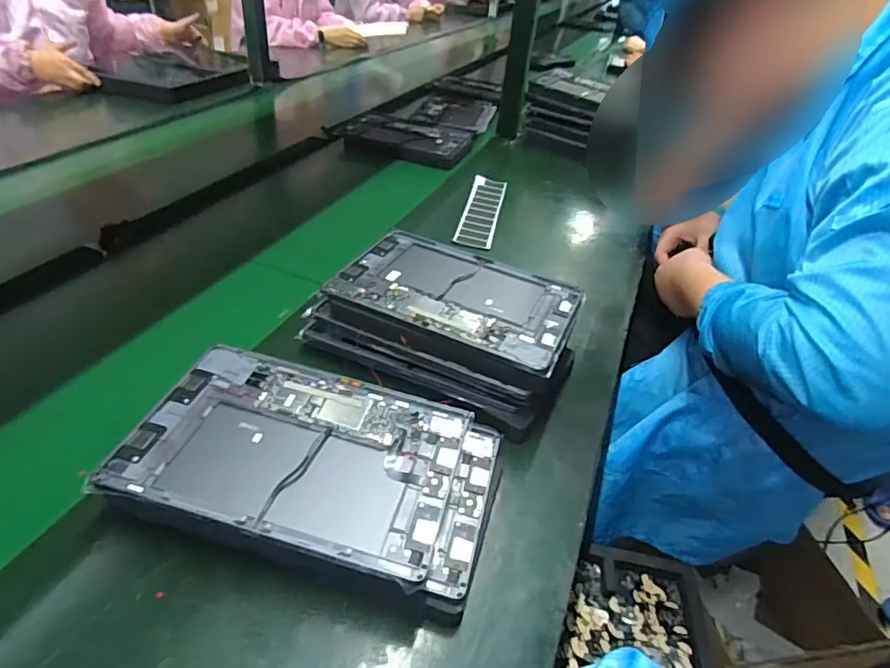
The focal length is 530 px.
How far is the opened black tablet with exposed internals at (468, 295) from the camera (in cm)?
60.7
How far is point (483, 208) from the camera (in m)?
0.947
